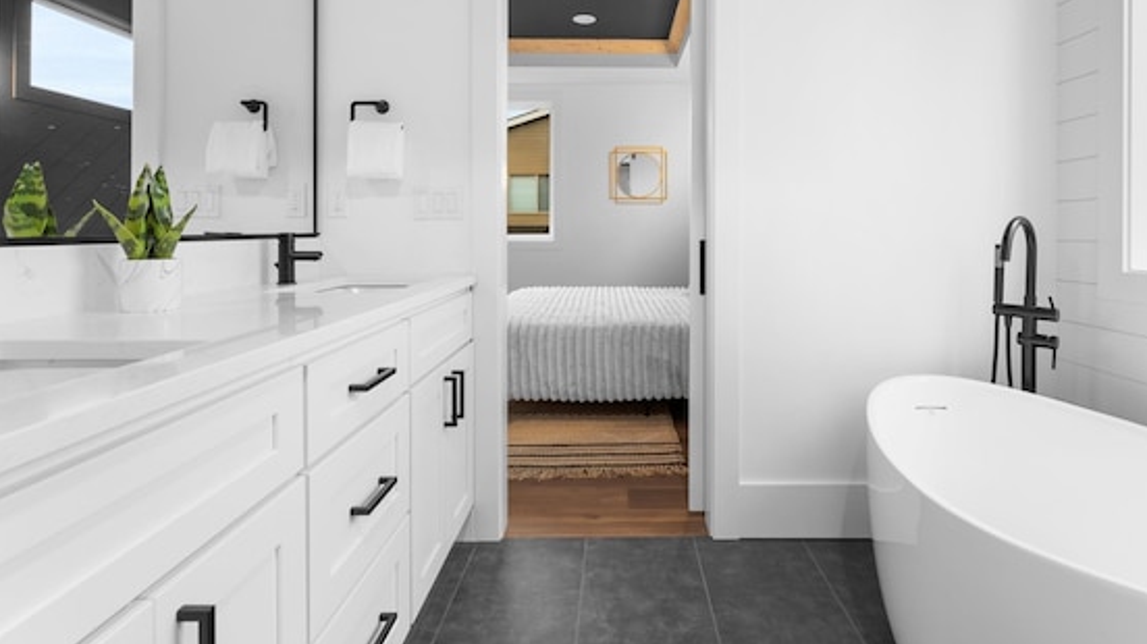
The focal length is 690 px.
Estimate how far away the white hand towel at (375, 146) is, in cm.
224.8
